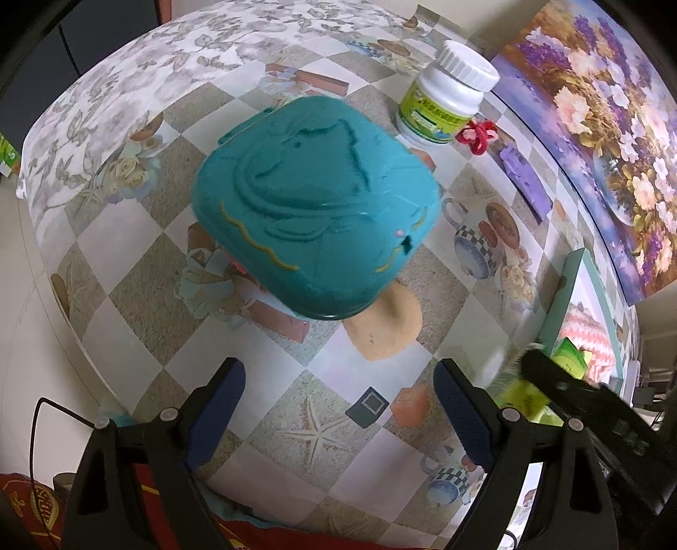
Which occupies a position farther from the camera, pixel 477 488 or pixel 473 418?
pixel 477 488

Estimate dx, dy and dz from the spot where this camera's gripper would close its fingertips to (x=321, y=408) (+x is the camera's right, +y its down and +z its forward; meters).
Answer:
(-0.010, 0.039, 0.021)

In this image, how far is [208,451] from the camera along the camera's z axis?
6.9cm

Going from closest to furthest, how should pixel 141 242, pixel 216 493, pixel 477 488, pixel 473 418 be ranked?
pixel 473 418 < pixel 216 493 < pixel 141 242 < pixel 477 488

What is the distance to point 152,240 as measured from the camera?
14.4 cm

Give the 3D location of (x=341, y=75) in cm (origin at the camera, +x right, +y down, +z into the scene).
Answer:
(0.4, -23.1, 20.7)

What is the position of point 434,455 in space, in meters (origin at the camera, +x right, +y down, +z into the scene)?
(0.075, 0.127, 0.161)

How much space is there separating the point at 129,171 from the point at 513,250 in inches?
14.03

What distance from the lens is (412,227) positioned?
0.088 meters

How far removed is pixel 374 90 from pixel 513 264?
22.6cm

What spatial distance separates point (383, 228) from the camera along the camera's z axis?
3.29 inches

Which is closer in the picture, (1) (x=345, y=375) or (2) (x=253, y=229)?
(2) (x=253, y=229)

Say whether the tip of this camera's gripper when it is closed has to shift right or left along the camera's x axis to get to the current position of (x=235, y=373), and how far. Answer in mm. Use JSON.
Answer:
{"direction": "left", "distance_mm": 44}

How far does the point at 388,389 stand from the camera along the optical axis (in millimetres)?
163

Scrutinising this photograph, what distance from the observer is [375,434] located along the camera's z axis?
15.6 centimetres

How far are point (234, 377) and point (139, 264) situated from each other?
4.47 inches

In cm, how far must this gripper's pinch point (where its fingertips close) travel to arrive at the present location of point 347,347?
3.3

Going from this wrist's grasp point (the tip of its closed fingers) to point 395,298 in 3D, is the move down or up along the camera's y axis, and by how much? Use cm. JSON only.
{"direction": "up", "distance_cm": 3.0}

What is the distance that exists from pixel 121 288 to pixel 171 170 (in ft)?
0.314

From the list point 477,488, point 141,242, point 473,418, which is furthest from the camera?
point 477,488

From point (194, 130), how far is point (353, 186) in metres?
0.179

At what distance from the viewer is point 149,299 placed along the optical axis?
138 mm

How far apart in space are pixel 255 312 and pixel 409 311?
0.097 metres

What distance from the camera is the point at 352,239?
80 mm

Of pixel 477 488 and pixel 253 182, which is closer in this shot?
pixel 253 182

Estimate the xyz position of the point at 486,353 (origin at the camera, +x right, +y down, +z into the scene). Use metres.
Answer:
(0.124, 0.052, 0.186)

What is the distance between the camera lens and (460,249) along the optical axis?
0.196 metres
